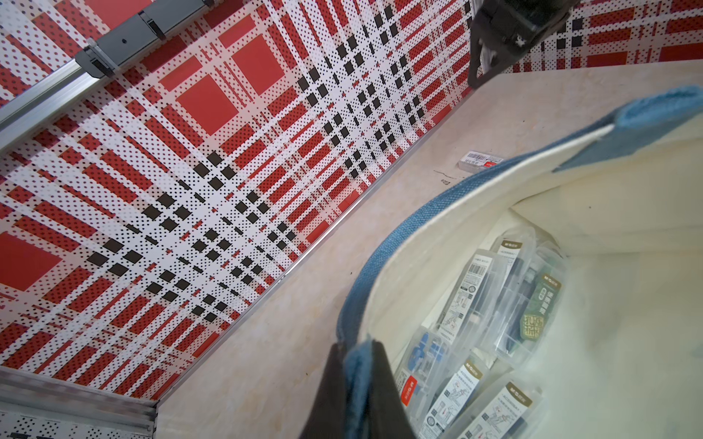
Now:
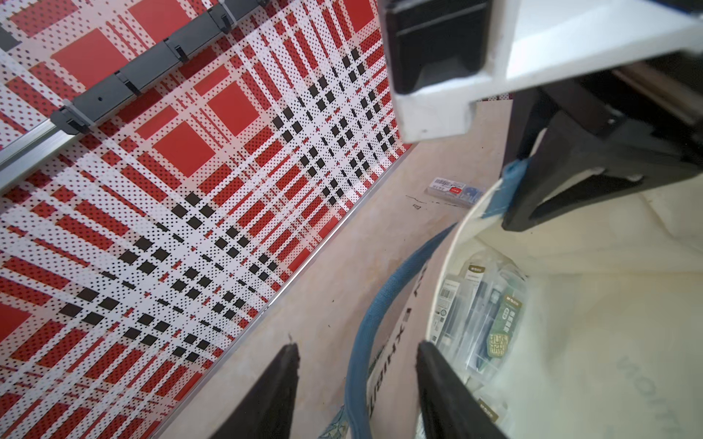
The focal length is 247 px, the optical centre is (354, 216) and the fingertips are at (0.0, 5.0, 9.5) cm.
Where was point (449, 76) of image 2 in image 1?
out of view
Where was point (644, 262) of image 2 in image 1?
out of view
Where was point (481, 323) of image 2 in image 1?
[514, 303]
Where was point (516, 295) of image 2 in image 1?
[555, 275]
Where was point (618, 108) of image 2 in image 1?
out of view
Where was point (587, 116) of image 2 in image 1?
out of view
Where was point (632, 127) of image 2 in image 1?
out of view
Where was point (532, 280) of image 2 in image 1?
[574, 260]
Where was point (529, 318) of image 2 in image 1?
[568, 301]
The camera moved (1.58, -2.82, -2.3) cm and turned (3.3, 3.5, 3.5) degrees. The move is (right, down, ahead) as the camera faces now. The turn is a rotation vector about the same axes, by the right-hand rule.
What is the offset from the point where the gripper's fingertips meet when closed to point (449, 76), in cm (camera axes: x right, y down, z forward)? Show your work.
Match in image 1: out of view, so can't triangulate
Estimated depth ≈ 7.6 cm
Right of the camera ≈ 2.9 cm
Down from the camera ≈ -4.1 cm
From the fingertips = (right, down, depth) − fingertips = (2.9, -4.1, 7.6) − (0.0, 5.0, 9.5) = (2.9, -9.1, -1.9) cm
Between the fingers? no
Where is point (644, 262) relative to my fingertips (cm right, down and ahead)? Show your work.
Match in image 1: out of view, so can't triangulate
Estimated depth ≈ 17.6 cm
Right of the camera ≈ 20.8 cm
Down from the camera ≈ 3.1 cm
From the fingertips = (right, down, depth) − fingertips = (20.8, 3.1, 17.6) − (0.0, 5.0, 9.5) = (20.8, -1.9, 8.1) cm
Between the fingers? no
